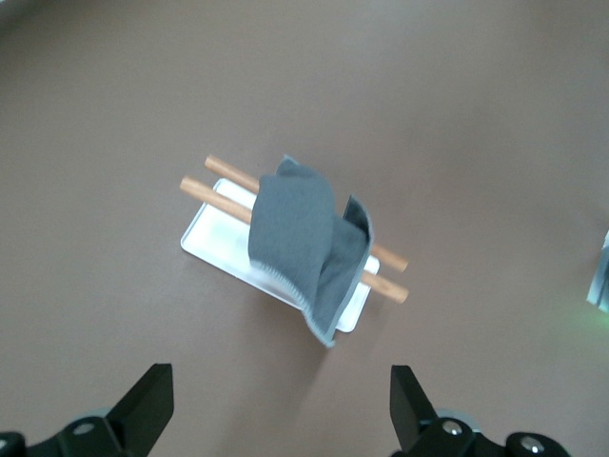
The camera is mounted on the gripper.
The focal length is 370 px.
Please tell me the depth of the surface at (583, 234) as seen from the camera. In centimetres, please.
~59.2 centimetres.
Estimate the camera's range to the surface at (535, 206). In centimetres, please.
~58.6 centimetres.
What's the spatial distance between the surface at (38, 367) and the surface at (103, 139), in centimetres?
~27.5 centimetres.
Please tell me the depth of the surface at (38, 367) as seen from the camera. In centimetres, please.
~39.0 centimetres.
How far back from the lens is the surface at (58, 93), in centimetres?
~47.1 centimetres.
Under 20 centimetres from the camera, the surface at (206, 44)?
No.
